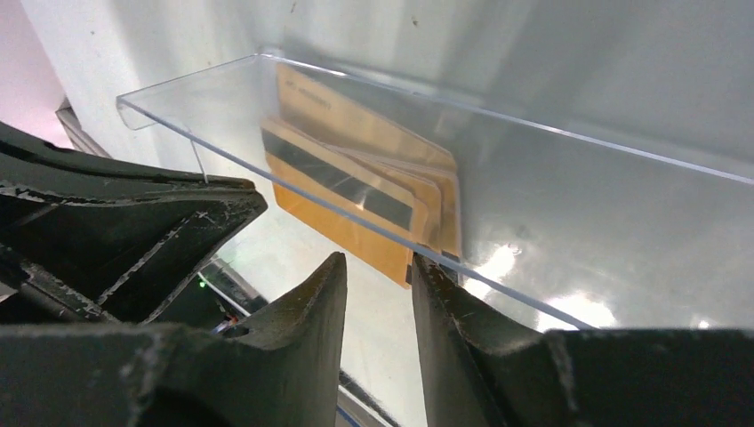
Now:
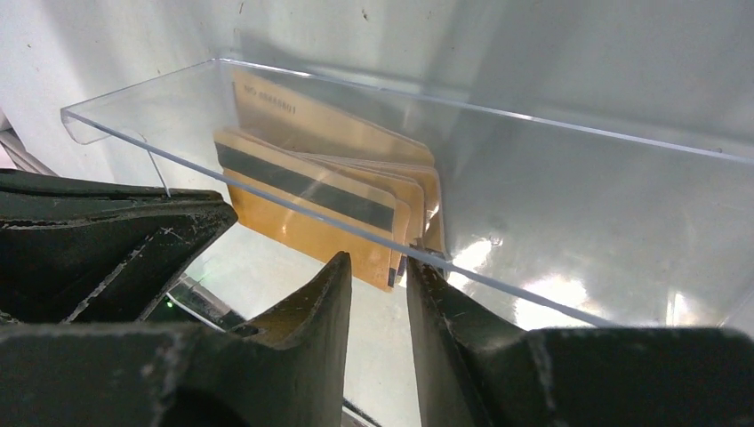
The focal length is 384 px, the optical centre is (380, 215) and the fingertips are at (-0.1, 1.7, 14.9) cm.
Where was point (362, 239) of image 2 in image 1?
[380, 235]
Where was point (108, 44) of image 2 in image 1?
[163, 35]
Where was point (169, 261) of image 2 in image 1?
[201, 243]
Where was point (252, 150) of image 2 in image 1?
[293, 140]
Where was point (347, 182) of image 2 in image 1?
[373, 178]
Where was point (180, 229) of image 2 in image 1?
[213, 214]
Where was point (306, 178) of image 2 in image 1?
[339, 171]
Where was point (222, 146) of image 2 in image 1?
[269, 133]
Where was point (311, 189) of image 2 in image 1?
[342, 183]
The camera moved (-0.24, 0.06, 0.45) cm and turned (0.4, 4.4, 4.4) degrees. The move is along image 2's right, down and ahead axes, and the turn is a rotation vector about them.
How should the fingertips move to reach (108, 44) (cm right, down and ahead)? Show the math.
Match in image 1: (163, 35)
Lens distortion: small
With the camera's turn undone = (163, 35) rotated by (-0.4, -4.4, -4.4) degrees = (109, 48)
Disparity in y = 48 − 44 = 4 px, too small to triangulate
Depth ≈ 20.3 cm
Right of the camera ≈ -14.6 cm
Down from the camera ≈ -9.2 cm
Offset = (right, down, depth) − fingertips = (-14.6, -9.2, 20.3) − (-0.1, 1.7, 14.9) = (-14.5, -10.9, 5.4) cm
Would closing now pinch that exact spot? no
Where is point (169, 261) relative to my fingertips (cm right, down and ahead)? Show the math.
Match in image 1: (201, 243)
Lens distortion: small
With the camera's turn undone = (201, 243) rotated by (-0.4, -4.4, -4.4) degrees = (167, 262)
Disparity in x = 167 − 169 = -2 px, too small to triangulate
Depth ≈ 16.4 cm
Right of the camera = (x − centre x) × depth / focal length = (169 − 380) × 16.4 / 384 = -9.0 cm
Down from the camera = (y − centre y) × depth / focal length = (261 − 215) × 16.4 / 384 = 2.0 cm
Offset = (right, down, depth) − fingertips = (-9.0, 2.0, 16.4) − (-0.1, 1.7, 14.9) = (-8.9, 0.3, 1.5) cm
Would closing now pinch that exact spot? no
